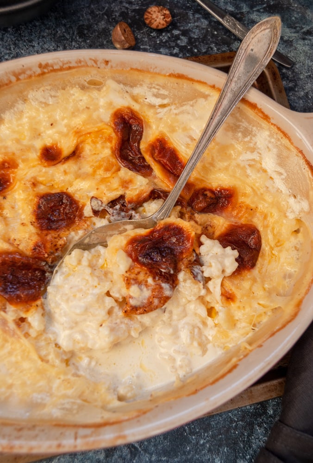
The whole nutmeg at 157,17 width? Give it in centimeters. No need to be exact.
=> ~2 cm
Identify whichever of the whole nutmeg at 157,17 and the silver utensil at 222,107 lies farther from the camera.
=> the whole nutmeg
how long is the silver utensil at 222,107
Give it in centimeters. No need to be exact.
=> ~20 cm
